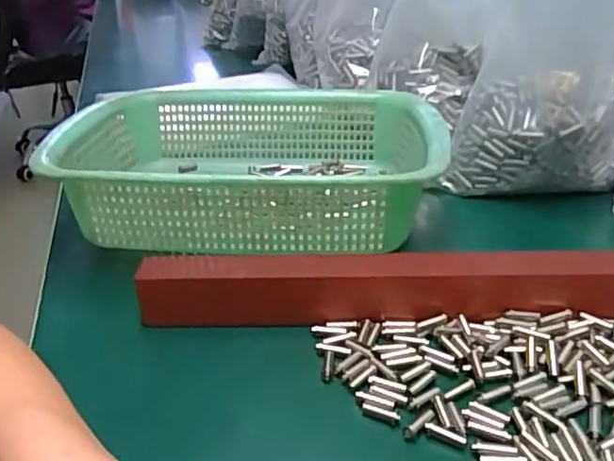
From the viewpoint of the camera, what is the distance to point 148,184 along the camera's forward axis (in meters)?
0.401

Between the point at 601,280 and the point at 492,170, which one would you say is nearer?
the point at 601,280

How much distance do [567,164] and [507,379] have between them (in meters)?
0.231

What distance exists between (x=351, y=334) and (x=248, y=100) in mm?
298

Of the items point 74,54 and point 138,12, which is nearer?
point 138,12

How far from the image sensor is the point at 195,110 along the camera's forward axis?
23.01 inches

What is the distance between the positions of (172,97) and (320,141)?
147 millimetres

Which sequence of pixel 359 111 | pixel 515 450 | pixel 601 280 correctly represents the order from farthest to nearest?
pixel 359 111
pixel 601 280
pixel 515 450

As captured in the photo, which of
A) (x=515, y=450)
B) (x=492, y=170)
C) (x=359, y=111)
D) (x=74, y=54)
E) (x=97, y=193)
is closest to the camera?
(x=515, y=450)

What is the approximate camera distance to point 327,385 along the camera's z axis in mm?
343

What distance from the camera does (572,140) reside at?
48.0 centimetres

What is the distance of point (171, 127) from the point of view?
591 millimetres

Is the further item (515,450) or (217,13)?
(217,13)

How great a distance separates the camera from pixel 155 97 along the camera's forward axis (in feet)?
1.877

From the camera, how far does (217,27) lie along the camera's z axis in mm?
1082

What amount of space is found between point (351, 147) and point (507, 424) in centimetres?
33.7

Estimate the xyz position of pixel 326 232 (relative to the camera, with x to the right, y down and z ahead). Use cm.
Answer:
(1.4, 0.2, 42.4)

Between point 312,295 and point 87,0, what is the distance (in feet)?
7.161

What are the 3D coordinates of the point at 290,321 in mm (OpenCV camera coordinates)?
(-10, 58, 389)

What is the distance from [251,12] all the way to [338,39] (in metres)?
0.321

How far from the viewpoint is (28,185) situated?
2.438 meters

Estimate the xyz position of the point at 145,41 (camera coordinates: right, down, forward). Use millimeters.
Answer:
(-447, -524, 1672)

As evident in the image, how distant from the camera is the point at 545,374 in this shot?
338mm
